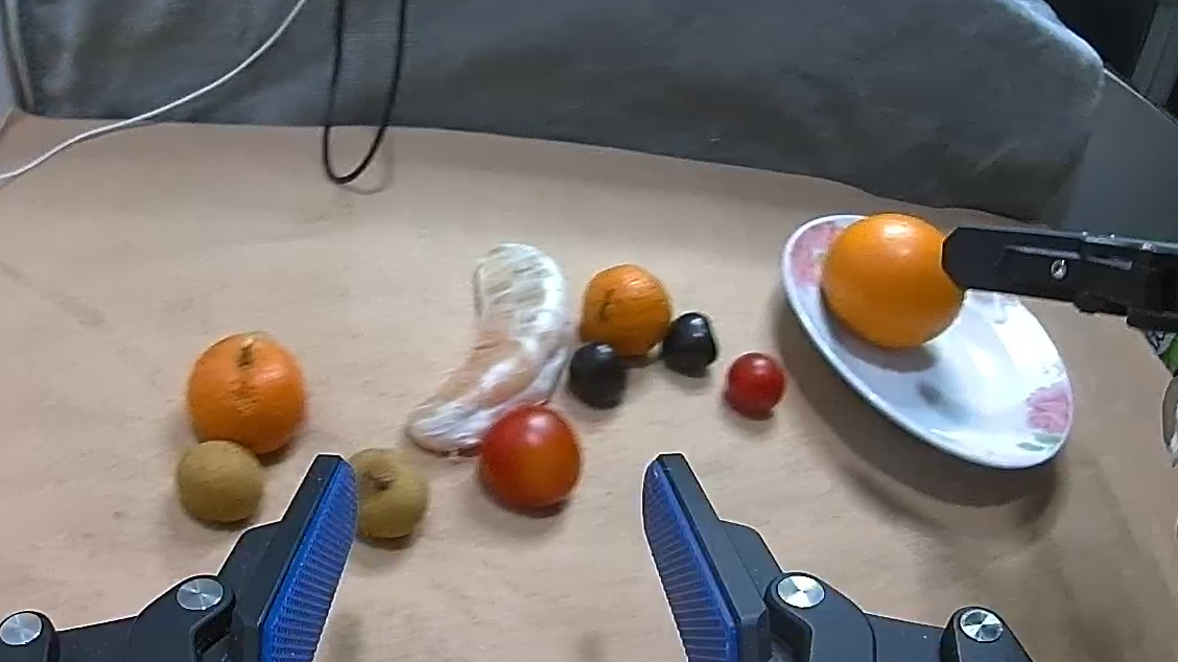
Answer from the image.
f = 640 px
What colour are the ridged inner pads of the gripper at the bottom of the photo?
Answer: The ridged inner pads are blue.
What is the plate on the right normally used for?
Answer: Serving food
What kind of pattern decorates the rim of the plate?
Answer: A pink floral pattern
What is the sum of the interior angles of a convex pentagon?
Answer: 540 degrees
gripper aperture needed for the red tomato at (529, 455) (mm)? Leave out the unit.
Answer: 34
